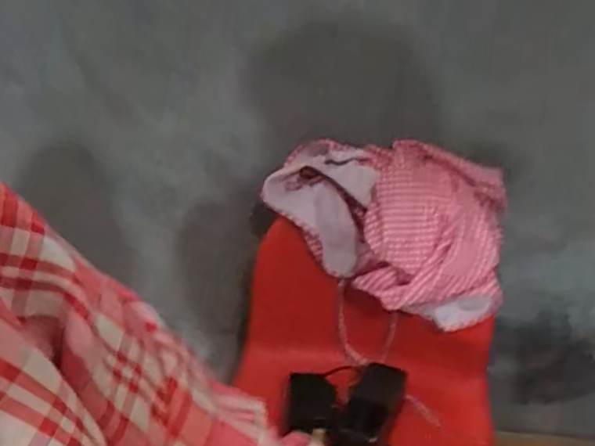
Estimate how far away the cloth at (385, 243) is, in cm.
73.4
